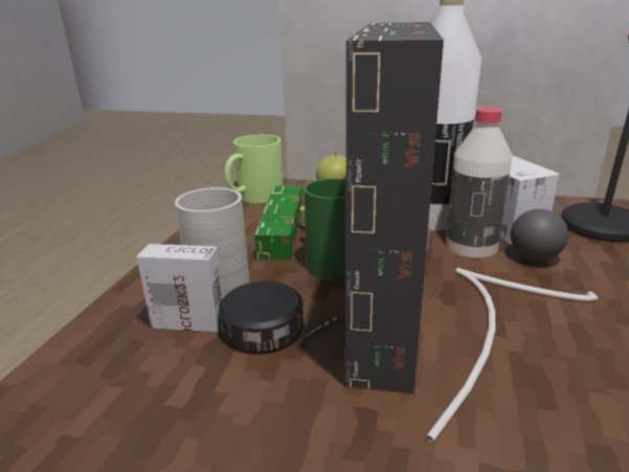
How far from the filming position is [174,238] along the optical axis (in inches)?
28.31

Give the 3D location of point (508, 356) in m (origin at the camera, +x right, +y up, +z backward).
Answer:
(0.183, -0.114, -0.466)

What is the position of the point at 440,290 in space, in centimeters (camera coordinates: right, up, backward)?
(14.6, -6.3, -57.3)

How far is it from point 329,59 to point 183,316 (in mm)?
826

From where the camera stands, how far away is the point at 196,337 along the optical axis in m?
0.505

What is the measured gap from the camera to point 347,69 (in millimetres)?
319

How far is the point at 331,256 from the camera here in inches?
23.10

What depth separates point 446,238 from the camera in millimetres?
674

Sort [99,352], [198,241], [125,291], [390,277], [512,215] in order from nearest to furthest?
[390,277] < [99,352] < [198,241] < [125,291] < [512,215]

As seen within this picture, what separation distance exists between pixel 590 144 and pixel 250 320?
95.4 cm

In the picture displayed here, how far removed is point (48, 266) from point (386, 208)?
246.4 centimetres

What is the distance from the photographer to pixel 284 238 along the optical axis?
0.636 metres

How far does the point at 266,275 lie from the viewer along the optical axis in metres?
0.614

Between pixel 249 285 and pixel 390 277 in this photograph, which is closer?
pixel 390 277

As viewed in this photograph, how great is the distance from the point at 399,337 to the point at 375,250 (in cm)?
8.1

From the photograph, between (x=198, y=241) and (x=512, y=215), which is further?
(x=512, y=215)

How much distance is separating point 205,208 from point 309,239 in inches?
5.02

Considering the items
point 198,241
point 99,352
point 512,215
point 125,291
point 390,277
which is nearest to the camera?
point 390,277

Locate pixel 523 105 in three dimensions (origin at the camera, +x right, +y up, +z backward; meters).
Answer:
(0.460, 0.287, -1.088)

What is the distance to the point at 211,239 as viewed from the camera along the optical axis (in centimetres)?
52.9

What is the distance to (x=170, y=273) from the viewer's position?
48.7cm

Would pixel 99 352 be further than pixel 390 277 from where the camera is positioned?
Yes

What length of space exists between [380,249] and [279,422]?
0.536 feet
